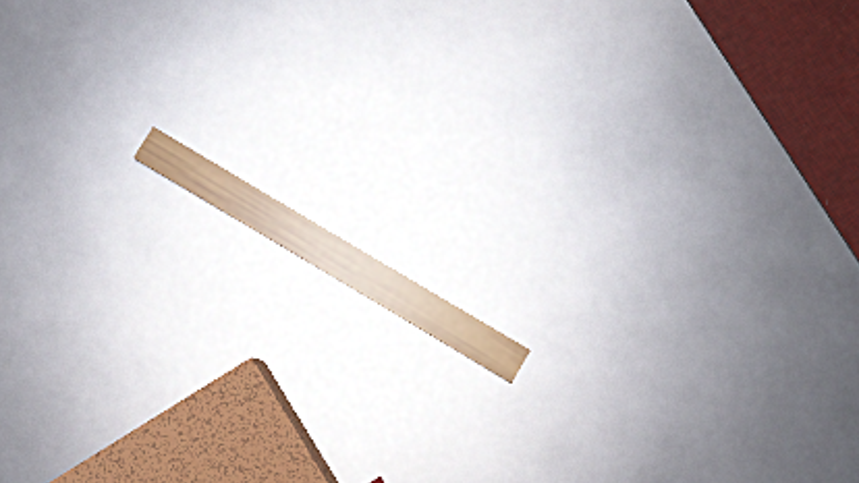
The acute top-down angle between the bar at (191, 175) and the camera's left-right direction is 30 deg.
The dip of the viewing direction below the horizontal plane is 82 deg.
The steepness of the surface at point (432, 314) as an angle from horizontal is 0 deg.
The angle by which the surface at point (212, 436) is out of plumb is 90 deg.
